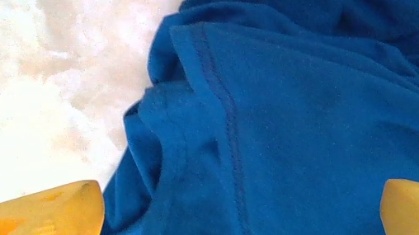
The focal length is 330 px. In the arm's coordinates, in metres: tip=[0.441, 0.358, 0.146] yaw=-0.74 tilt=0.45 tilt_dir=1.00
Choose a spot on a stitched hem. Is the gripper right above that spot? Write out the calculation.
Stitched hem: at (224, 120)
Where the gripper would land: (250, 153)
Gap right in the picture ~ -0.013 m
Gap up in the picture ~ 0.013 m
Picture right, in the arm's axes = (cos(yaw), sin(yaw)) = (cos(-0.74), sin(-0.74)) = (0.738, -0.674)
Picture up, in the arm's axes = (-sin(yaw), cos(yaw)) = (0.674, 0.738)
Move = gap right * picture right + gap up * picture up = -0.013 * (0.738, -0.674) + 0.013 * (0.674, 0.738) = (-0.001, 0.018) m
Target = tip + move = (0.441, 0.358) + (-0.001, 0.018) = (0.440, 0.376) m
Distance to move = sqrt((-0.001)**2 + 0.018**2) = 0.018 m
Lined up (within 0.02 m)? 0.018 < 0.02, so yes
